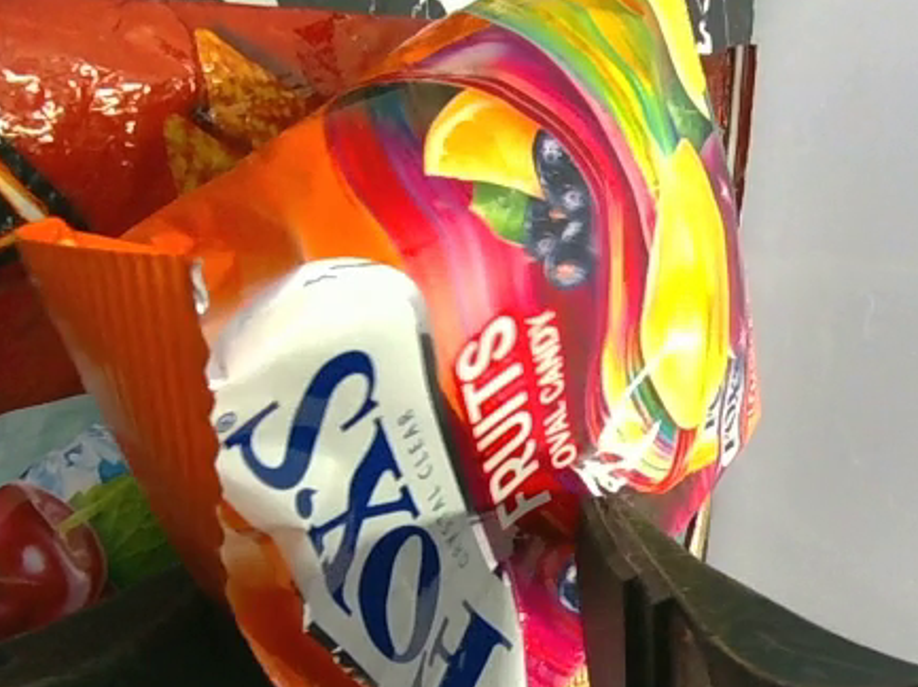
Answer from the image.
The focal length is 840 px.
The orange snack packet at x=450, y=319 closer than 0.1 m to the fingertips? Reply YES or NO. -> YES
